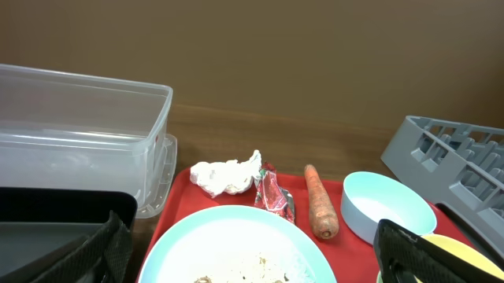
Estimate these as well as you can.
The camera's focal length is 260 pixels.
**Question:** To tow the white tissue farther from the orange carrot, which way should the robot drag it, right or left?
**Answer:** left

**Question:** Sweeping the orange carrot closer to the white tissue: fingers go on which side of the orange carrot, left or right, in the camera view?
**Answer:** right

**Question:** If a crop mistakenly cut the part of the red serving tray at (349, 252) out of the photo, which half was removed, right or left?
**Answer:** right

